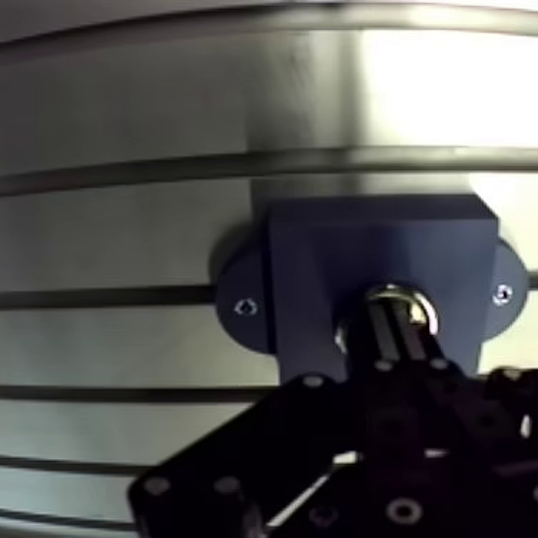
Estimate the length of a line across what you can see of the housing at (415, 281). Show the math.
Actual span ~ 11.7 cm
Endpoints: (216, 294), (527, 275)
Span in the image = sqrt((527 - 216)**2 + (294 - 275)**2) = 312 px
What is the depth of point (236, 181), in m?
0.187
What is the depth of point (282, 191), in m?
0.189
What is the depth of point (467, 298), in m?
0.180
